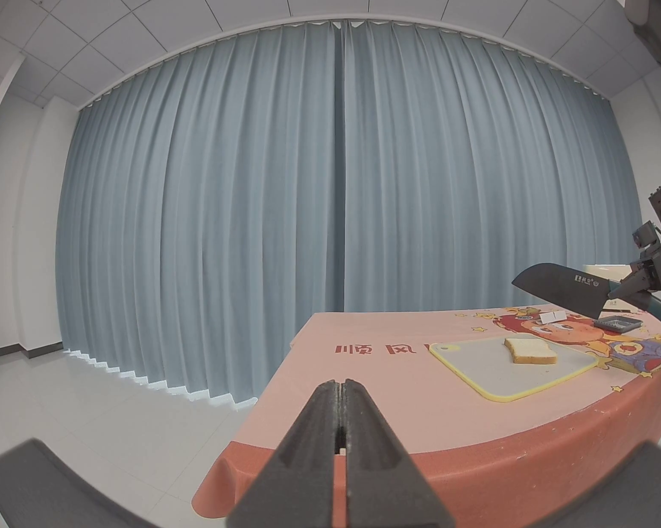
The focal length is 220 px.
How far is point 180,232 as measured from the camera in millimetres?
1258

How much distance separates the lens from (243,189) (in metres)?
1.248

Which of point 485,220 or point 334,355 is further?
point 485,220

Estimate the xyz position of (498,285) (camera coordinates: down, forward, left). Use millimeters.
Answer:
(127, 1133, -1012)

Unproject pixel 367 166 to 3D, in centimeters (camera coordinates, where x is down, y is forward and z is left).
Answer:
(-55.1, 119.6, -20.8)

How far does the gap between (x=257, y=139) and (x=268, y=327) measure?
1132mm

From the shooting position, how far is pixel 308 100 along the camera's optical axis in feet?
3.960

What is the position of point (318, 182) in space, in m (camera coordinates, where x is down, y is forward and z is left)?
(-0.446, 1.182, 0.064)

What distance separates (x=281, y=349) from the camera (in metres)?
1.214

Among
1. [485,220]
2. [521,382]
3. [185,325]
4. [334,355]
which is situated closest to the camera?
[521,382]

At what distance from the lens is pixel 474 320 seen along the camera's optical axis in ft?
1.732

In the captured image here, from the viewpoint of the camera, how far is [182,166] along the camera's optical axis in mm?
1259

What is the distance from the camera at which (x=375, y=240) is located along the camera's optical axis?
1179mm

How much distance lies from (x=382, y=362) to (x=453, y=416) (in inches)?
5.91

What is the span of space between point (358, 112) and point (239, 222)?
0.973 m

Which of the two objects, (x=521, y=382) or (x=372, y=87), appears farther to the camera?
(x=372, y=87)

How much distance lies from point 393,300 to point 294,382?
1008 mm

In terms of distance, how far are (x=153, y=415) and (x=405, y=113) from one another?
2404mm

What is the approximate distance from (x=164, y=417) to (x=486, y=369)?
5.268 feet

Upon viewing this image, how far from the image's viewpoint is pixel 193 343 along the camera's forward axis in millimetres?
1254

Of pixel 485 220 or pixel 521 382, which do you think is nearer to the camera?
pixel 521 382

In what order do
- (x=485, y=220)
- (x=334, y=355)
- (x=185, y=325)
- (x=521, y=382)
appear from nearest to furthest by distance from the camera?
(x=521, y=382) < (x=334, y=355) < (x=485, y=220) < (x=185, y=325)

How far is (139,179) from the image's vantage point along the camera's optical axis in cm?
128.0
